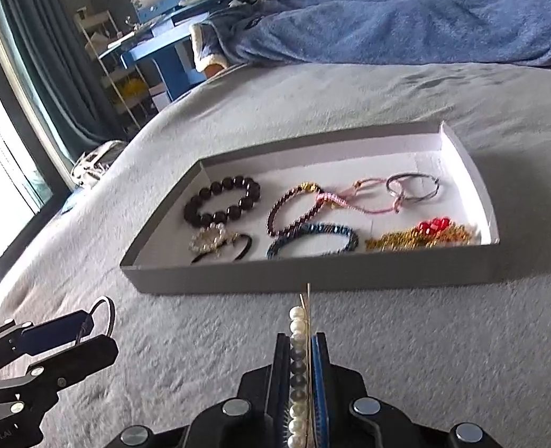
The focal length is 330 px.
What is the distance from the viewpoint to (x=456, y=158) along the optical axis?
266 mm

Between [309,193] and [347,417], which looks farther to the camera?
[309,193]

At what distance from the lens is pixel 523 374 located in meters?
0.126

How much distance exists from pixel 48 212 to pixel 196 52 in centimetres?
154.8

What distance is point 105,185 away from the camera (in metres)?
0.547

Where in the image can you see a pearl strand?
(297,374)

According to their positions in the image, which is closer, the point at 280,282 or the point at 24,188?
the point at 280,282

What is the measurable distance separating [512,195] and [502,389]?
186mm

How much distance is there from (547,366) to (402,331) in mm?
95

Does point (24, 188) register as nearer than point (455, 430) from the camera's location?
No

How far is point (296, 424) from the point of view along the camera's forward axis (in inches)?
3.87

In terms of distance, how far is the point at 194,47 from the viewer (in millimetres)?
978

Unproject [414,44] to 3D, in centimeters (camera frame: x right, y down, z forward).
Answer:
(35.8, -49.9, 72.6)

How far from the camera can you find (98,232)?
42.3 cm

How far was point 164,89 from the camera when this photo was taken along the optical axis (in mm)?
1900

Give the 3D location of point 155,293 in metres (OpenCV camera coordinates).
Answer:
(-0.108, 0.059, 0.273)

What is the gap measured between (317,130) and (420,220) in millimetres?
263

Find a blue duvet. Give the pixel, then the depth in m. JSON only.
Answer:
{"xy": [434, 20], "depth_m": 0.672}

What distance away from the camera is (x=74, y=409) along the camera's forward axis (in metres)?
0.198
